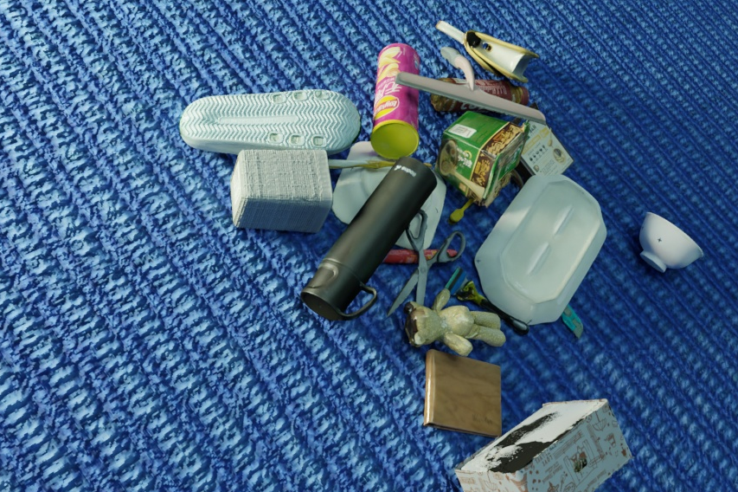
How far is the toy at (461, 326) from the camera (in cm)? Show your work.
Edges: (406, 312), (503, 332)
Physical size parallel to the image plane ≈ 13.5 cm
Size in pixels = sqrt((503 - 406)^2 + (332 - 312)^2) = 99 px
Focal length ≈ 790 px
Depth = focal length * physical size / size in pixels = 790 * 13.5 / 99 = 107.7 cm
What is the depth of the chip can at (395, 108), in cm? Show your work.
Edges: (395, 43), (394, 159)
Physical size parallel to the image plane ≈ 18.0 cm
Size in pixels = sqrt((395 - 394)^2 + (159 - 43)^2) = 116 px
Depth = focal length * physical size / size in pixels = 790 * 18.0 / 116 = 122.6 cm
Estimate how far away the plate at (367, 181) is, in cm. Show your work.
Edges: (339, 175), (440, 218)
Physical size parallel to the image plane ≈ 16.2 cm
Size in pixels = sqrt((440 - 339)^2 + (218 - 175)^2) = 110 px
Depth = focal length * physical size / size in pixels = 790 * 16.2 / 110 = 116.3 cm
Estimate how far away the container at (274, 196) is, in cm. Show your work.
Edges: (230, 191), (332, 191)
Physical size parallel to the image plane ≈ 13.5 cm
Size in pixels = 332 - 230 = 102 px
Depth = focal length * physical size / size in pixels = 790 * 13.5 / 102 = 104.6 cm
